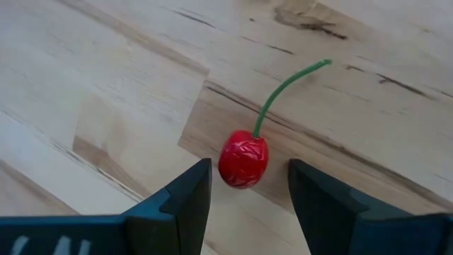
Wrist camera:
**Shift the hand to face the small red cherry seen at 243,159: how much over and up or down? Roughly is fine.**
0.00 m to the left, 0.01 m up

